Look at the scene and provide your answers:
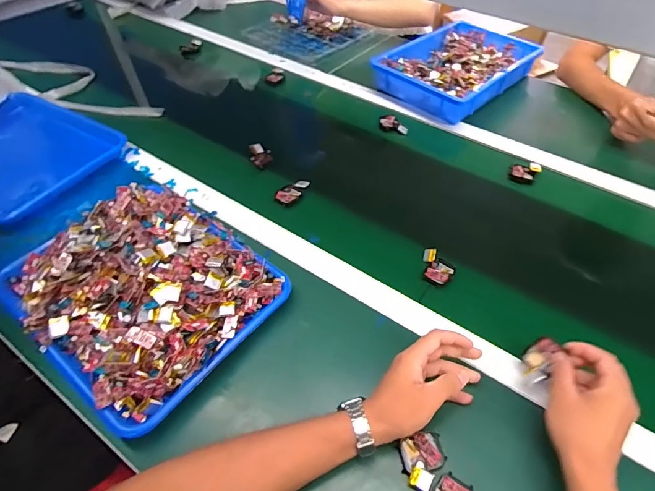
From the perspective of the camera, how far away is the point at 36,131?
87.0cm

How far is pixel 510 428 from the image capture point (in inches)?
16.36

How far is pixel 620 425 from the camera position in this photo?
337mm

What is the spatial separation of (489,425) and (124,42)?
149.5 centimetres

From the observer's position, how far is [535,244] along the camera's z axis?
43.75 inches

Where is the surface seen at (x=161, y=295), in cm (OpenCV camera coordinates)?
(-18.5, 5.6, 46.4)

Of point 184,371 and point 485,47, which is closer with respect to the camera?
point 184,371

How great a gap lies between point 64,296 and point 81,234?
0.087 meters

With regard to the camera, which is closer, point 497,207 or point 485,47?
point 485,47

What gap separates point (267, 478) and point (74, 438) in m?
0.437

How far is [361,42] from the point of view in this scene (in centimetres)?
101.8

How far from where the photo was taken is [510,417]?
42.1 cm

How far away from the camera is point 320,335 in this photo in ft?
1.635

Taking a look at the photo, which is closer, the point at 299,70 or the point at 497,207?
the point at 299,70

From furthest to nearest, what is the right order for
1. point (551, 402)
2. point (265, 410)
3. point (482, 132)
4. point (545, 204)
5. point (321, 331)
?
1. point (545, 204)
2. point (482, 132)
3. point (321, 331)
4. point (265, 410)
5. point (551, 402)

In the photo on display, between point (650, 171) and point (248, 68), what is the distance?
1197 mm

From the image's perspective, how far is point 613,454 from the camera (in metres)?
0.332

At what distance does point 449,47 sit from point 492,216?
540mm

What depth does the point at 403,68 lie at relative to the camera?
0.841m

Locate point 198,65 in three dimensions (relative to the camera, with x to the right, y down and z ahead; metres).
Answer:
(-0.381, -0.542, 1.220)

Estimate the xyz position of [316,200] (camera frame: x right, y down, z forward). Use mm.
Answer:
(-14, -77, 667)

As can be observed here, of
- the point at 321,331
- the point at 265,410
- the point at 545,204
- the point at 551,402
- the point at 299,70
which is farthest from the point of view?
the point at 545,204

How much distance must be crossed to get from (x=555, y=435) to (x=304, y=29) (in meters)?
1.055
